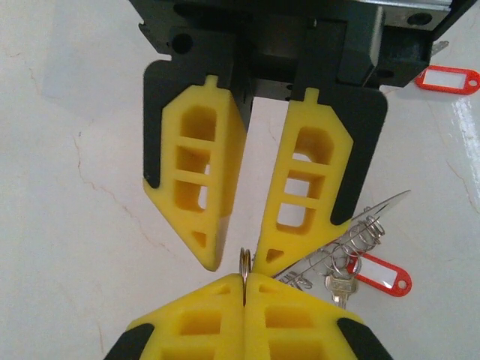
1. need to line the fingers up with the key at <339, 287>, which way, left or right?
Right
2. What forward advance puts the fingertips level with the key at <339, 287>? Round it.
Approximately 11 cm
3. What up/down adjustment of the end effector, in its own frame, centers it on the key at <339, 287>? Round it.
Down by 11 cm
